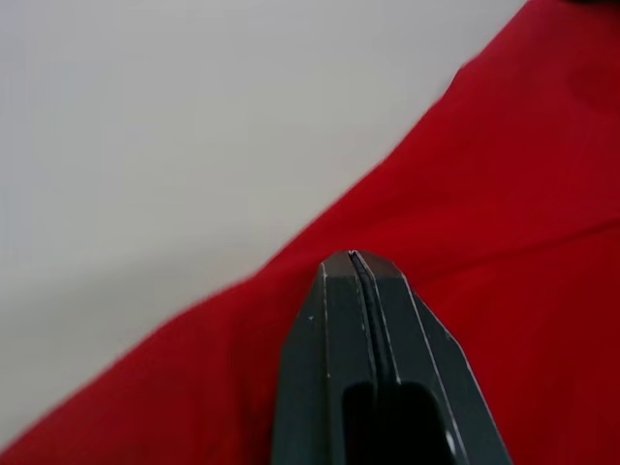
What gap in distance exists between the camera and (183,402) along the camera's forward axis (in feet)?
0.238

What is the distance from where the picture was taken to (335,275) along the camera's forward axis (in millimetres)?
73

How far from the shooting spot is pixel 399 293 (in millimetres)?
69

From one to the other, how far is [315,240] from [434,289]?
34mm

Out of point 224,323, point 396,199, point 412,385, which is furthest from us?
point 396,199

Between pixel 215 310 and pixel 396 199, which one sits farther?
pixel 396 199

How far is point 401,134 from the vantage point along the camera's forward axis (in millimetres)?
156

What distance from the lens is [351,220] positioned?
0.111 m

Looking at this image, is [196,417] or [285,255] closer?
[196,417]

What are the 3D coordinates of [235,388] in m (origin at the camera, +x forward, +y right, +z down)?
(0.074, -0.014, 0.031)

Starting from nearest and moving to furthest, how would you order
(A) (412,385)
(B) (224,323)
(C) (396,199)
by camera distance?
1. (A) (412,385)
2. (B) (224,323)
3. (C) (396,199)

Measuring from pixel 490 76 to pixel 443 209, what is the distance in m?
0.080

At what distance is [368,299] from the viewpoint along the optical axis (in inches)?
2.68

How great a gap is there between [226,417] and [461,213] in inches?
3.26

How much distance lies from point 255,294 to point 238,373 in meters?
0.018

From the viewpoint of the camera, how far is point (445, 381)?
5.7 cm

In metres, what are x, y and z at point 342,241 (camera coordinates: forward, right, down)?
(0.105, 0.009, 0.003)

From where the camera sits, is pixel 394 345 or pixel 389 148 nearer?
pixel 394 345

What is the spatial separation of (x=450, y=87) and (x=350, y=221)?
0.279 feet

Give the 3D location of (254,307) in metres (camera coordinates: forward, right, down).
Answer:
(0.084, -0.012, 0.017)

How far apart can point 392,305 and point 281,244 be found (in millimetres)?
60

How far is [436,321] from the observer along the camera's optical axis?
0.217ft

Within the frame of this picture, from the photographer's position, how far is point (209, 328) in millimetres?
79
